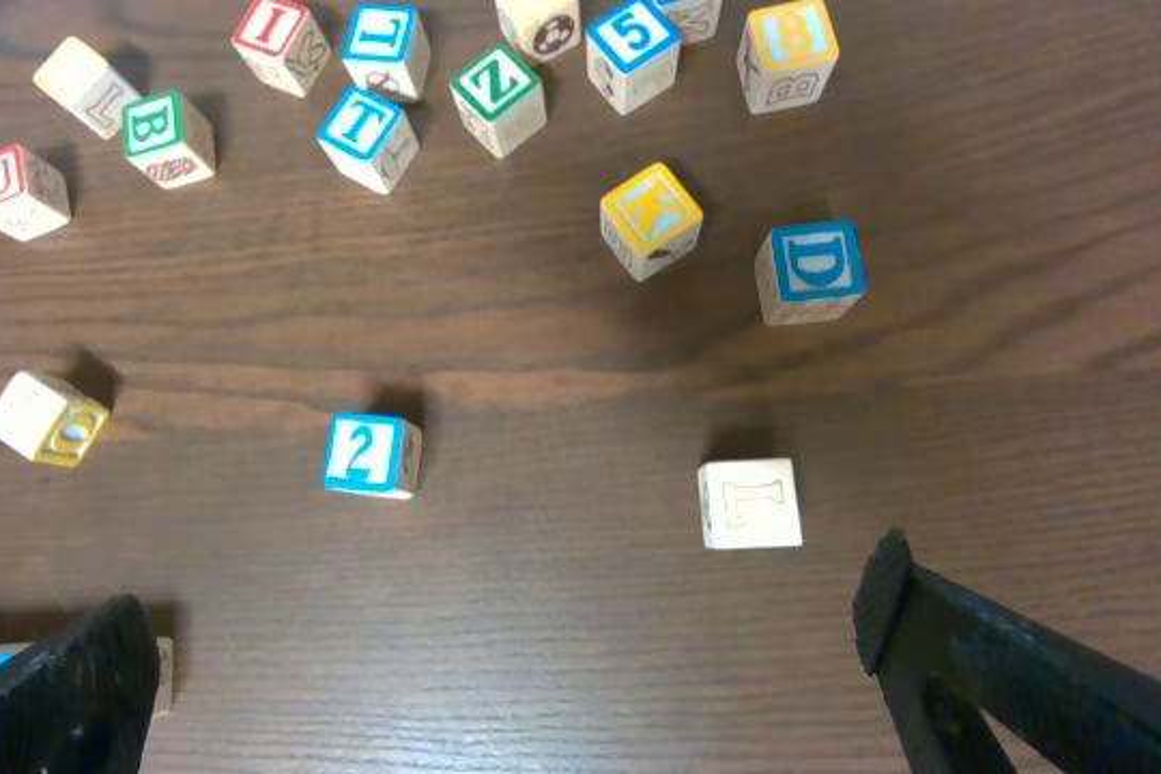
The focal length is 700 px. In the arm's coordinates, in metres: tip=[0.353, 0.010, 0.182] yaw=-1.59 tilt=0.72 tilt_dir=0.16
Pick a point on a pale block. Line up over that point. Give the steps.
Pale block: at (747, 491)
Going straight down, the gripper lands at: (564, 603)
Offset right in the image ≈ 0.066 m
Offset up in the image ≈ 0.039 m
Image right, in the arm's axes = (cos(yaw), sin(yaw)) = (cos(-1.59), sin(-1.59)) = (-0.019, -1.000)
Image up, in the arm's axes = (-sin(yaw), cos(yaw)) = (1.000, -0.019)
Move = offset right * image right + offset up * image up = 0.066 * (-0.019, -1.000) + 0.039 * (1.000, -0.019) = (0.038, -0.067) m
Target = tip + move = (0.353, 0.010) + (0.038, -0.067) = (0.391, -0.057) m
Length of the move = sqrt(0.038^2 + (-0.067)^2) = 0.077 m
Lined up to begin with (within 0.02 m)? 0.077 >= 0.02, so no
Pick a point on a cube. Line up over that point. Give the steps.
Cube: at (790, 50)
Going straight down, the gripper lands at: (564, 603)
Offset right in the image ≈ 0.098 m
Offset up in the image ≈ 0.215 m
Image right, in the arm's axes = (cos(yaw), sin(yaw)) = (cos(-1.59), sin(-1.59)) = (-0.019, -1.000)
Image up, in the arm's axes = (-sin(yaw), cos(yaw)) = (1.000, -0.019)
Move = offset right * image right + offset up * image up = 0.098 * (-0.019, -1.000) + 0.215 * (1.000, -0.019) = (0.213, -0.102) m
Target = tip + move = (0.353, 0.010) + (0.213, -0.102) = (0.566, -0.092) m
Length of the move = sqrt(0.213^2 + (-0.102)^2) = 0.236 m
Lined up to begin with (within 0.02 m)? 0.236 >= 0.02, so no
